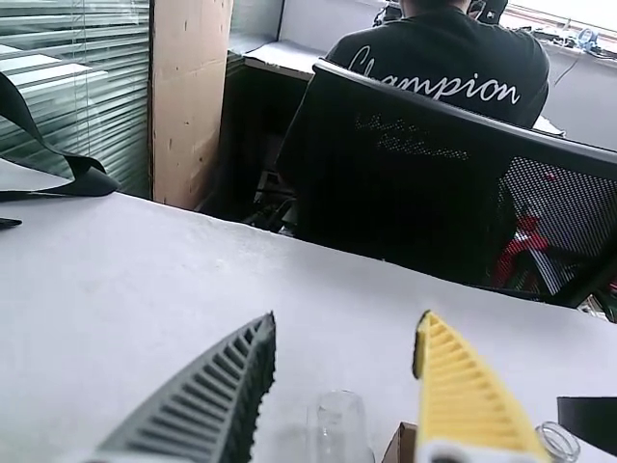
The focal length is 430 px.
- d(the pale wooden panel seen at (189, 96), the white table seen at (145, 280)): 31.1 inches
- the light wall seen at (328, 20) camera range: 66.7 inches
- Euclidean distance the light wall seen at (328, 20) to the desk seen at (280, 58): 15.4 inches
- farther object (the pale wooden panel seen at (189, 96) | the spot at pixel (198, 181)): the spot at pixel (198, 181)
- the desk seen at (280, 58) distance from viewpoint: 56.8 inches
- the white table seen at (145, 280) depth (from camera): 15.5 inches
